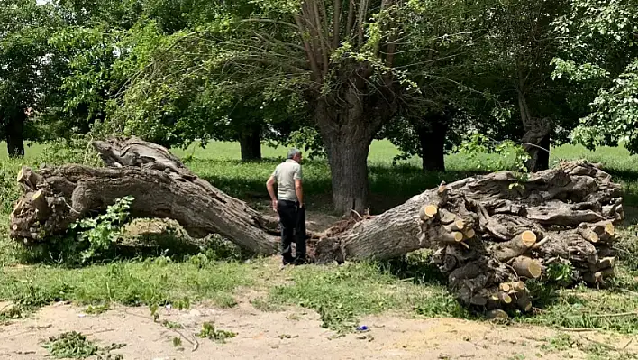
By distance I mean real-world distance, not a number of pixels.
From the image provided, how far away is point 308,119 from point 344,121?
339cm

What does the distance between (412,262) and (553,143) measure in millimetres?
13938

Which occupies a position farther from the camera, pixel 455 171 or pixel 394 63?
pixel 455 171

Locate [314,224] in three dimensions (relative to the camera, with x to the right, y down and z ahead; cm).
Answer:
(-9, 78, 1178)

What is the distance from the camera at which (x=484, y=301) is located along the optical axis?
6516mm

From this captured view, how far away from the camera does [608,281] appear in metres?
7.77

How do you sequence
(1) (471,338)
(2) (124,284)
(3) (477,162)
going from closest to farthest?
(1) (471,338) → (2) (124,284) → (3) (477,162)

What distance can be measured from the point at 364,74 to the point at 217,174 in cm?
815

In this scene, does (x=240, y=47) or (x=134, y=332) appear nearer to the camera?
(x=134, y=332)

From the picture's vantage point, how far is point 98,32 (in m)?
12.7

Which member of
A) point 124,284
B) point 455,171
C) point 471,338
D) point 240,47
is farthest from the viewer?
point 455,171

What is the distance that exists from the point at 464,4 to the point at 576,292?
5405 millimetres

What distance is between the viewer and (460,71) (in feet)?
40.4

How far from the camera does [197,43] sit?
11828 mm

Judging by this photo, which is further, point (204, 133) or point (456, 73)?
point (204, 133)

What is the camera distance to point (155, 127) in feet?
40.8

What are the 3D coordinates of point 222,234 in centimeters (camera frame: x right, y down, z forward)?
(-134, 75, 921)

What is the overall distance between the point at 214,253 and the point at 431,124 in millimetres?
10660

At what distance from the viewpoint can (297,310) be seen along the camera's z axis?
674 cm

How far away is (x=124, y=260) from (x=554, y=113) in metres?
11.2

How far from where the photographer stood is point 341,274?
7.94 metres

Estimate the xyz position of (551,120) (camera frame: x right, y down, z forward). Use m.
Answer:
(5.39, -1.38, 15.44)

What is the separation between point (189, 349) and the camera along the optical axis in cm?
562
